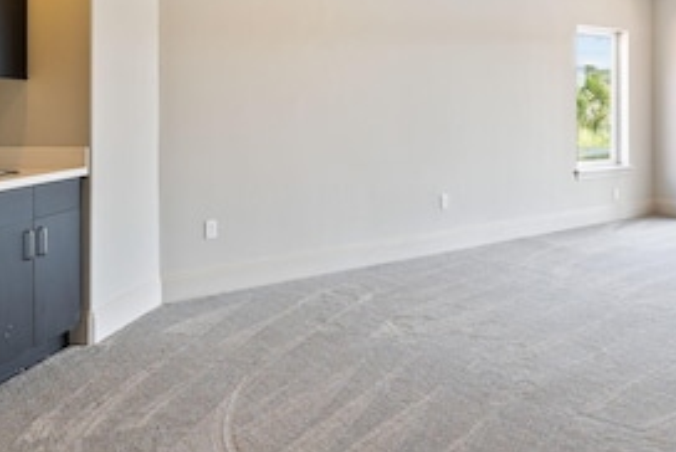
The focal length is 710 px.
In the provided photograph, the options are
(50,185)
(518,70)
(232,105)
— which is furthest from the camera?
(518,70)

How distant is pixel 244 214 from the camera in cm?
513

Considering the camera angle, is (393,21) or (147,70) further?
(393,21)

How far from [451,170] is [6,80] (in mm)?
3495

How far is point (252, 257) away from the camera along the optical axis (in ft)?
17.0

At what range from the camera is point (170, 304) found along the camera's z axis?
485 centimetres

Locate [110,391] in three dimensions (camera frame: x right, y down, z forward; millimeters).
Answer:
(-1002, 715, 3539)

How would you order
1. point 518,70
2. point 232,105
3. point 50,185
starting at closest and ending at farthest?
1. point 50,185
2. point 232,105
3. point 518,70

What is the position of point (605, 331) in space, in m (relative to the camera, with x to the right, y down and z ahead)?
(1.54, 0.59, 4.04)

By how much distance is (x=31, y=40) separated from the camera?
403 centimetres

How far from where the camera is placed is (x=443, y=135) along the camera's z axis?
238 inches

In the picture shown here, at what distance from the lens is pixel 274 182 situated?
17.1 ft

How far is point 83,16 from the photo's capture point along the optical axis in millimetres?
3935

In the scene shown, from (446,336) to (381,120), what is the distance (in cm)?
219

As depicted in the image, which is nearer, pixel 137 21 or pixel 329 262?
pixel 137 21

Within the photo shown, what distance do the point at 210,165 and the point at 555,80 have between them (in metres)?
3.70

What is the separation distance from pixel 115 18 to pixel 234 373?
2.09m

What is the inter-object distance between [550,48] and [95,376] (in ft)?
16.6

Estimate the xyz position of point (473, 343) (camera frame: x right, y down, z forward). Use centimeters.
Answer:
(75, 62, 394)

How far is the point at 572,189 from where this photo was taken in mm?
7075

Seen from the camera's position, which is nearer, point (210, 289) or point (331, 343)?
point (331, 343)

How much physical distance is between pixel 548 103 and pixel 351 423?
4.64 metres

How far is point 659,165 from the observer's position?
777cm
